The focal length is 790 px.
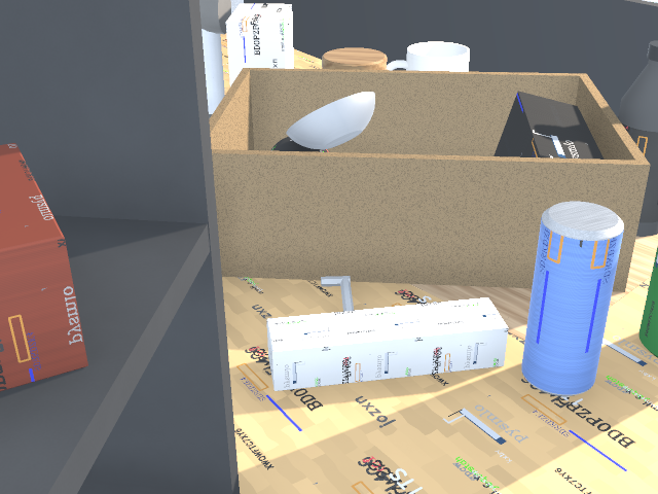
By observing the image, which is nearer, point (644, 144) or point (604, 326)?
point (604, 326)

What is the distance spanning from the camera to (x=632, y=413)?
1.824ft

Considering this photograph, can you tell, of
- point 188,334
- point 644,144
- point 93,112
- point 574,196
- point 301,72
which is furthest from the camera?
point 301,72

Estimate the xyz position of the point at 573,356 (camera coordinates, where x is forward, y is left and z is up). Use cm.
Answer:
(55.1, -16.9, -7.6)

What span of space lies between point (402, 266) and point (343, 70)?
0.933 ft

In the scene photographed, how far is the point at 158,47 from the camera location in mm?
347

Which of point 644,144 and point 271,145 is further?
point 271,145

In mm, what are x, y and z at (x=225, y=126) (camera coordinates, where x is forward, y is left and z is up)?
(774, 101, 118)

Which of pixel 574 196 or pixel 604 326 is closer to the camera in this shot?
pixel 604 326

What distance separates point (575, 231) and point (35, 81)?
0.334 metres

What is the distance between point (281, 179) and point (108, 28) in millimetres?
335

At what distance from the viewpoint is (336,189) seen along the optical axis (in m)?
0.674

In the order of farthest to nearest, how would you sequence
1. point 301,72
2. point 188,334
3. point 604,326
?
point 301,72 → point 604,326 → point 188,334

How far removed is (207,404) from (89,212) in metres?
0.126

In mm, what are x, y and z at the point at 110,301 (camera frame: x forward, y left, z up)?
(324, 89, -22)

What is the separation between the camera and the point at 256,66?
933mm

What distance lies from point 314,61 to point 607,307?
0.926 meters

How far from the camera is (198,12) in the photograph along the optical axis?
35.1cm

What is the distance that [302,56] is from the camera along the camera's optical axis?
4.587ft

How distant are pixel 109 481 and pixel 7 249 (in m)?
0.268

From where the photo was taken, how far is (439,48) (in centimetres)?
107.1

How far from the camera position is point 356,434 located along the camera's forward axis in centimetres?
53.8

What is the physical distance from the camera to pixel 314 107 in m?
0.903
